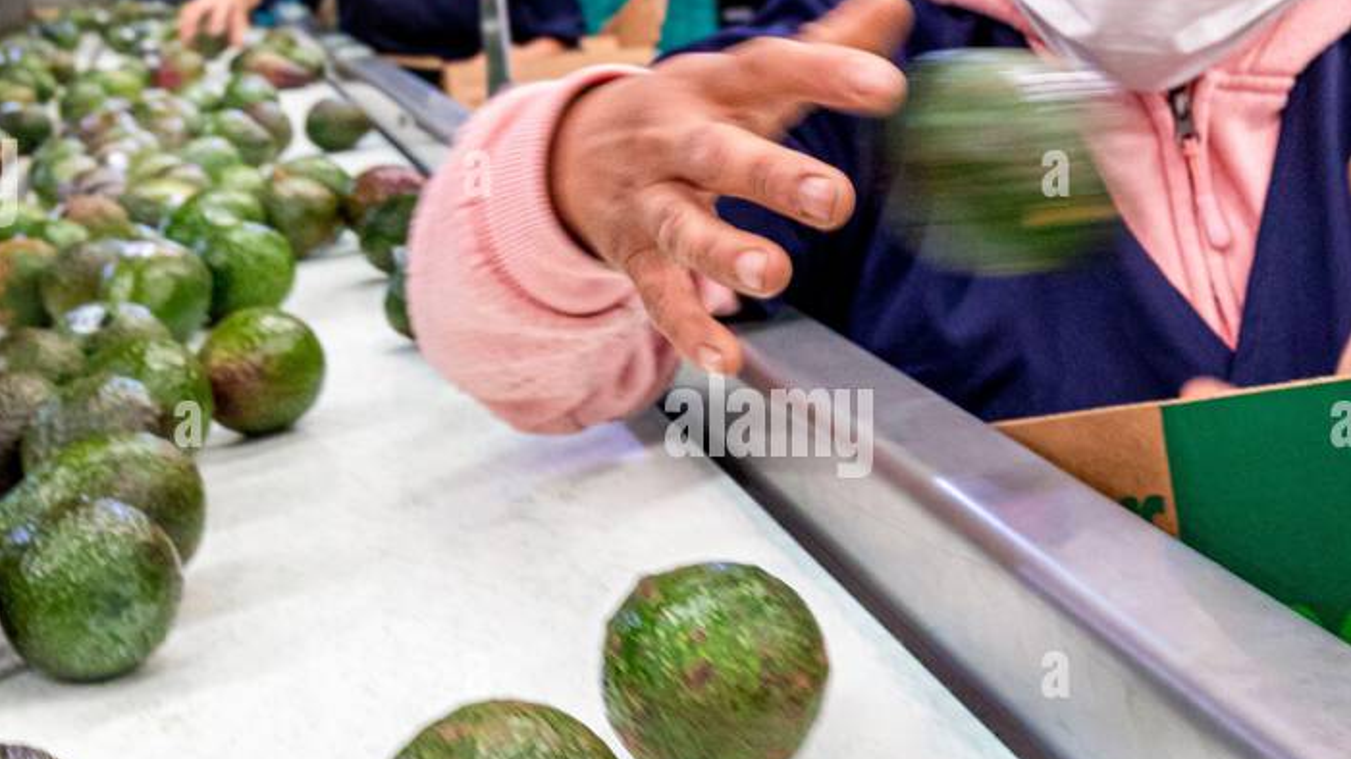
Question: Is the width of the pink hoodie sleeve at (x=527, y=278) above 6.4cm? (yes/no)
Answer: yes

